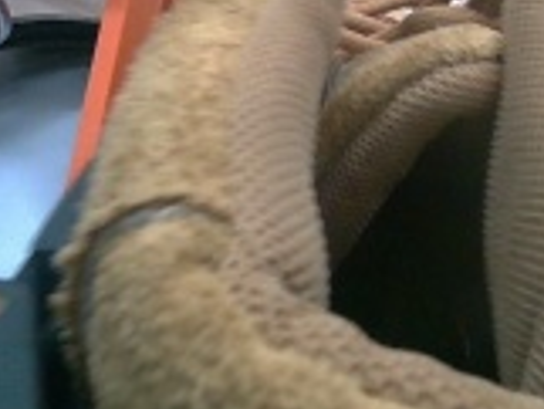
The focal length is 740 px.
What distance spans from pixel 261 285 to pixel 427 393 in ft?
0.051

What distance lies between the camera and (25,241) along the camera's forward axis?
227 mm

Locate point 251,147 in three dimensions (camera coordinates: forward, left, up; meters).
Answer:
(0.070, 0.002, 0.006)

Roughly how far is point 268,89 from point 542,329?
35 mm

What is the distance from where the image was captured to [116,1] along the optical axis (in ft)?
0.719

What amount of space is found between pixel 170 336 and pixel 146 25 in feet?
0.631

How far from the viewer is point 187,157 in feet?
0.224

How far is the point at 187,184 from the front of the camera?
0.066 meters

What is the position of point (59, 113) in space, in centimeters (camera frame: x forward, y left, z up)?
(27.7, 7.9, 3.5)

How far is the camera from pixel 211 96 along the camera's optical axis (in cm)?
7.3

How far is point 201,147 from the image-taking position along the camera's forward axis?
0.069 metres

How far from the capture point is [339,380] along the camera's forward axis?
56 millimetres

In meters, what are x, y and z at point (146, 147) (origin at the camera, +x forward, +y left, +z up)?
(0.070, 0.012, 0.006)

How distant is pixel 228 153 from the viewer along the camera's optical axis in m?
0.069

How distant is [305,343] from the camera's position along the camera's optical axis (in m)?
0.058
